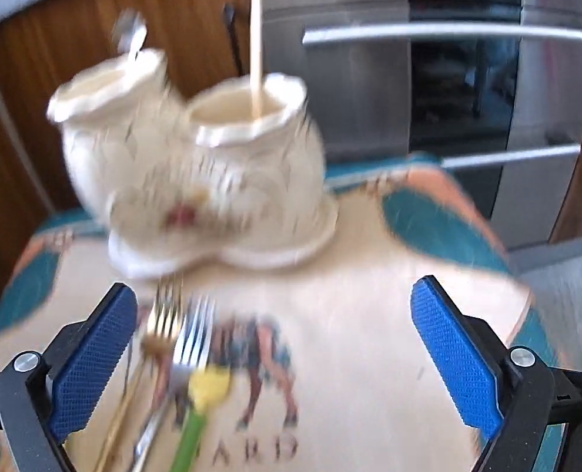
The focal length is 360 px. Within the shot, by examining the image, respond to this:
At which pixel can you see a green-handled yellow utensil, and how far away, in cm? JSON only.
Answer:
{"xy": [182, 454], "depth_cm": 17.2}

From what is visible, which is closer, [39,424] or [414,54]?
[39,424]

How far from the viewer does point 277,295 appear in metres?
0.25

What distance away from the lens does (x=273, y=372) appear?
207 millimetres

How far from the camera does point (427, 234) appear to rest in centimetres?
26.7

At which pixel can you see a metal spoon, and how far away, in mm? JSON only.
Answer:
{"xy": [131, 36], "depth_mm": 208}

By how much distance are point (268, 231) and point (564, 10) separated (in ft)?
1.89

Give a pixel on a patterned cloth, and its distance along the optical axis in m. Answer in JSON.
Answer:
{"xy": [370, 303], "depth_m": 0.232}

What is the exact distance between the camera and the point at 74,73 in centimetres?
43.3

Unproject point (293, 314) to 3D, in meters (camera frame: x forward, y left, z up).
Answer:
(0.236, -0.002, -0.052)

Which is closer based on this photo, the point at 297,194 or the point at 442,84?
the point at 297,194

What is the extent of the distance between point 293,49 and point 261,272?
0.32m

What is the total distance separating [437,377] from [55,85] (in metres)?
0.61

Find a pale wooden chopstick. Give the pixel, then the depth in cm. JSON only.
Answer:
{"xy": [256, 45], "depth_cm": 22.4}

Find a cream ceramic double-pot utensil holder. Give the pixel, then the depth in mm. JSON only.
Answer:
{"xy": [193, 168], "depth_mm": 207}

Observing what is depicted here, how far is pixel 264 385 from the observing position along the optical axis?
20.2cm

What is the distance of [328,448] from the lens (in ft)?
0.55

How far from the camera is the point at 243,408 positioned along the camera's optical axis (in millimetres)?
192

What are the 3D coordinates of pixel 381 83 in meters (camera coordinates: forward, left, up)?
(0.468, -0.130, 0.212)

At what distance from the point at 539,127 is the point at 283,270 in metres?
0.55

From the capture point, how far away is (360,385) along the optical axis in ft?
0.63
